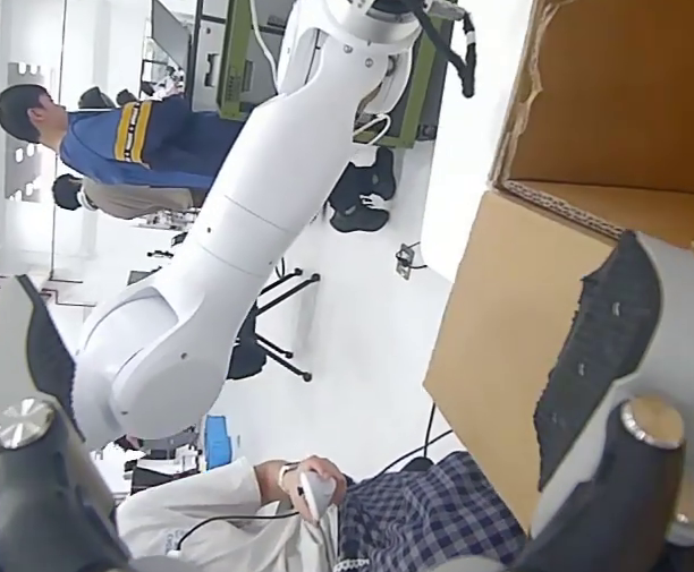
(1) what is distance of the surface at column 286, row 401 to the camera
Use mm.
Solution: 3550
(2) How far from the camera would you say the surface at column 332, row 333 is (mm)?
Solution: 2888
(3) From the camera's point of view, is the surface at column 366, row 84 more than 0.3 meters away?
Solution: yes
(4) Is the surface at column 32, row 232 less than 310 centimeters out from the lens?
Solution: no
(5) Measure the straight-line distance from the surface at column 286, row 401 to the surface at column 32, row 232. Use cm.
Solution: 373.1
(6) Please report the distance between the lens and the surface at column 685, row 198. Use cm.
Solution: 28.8
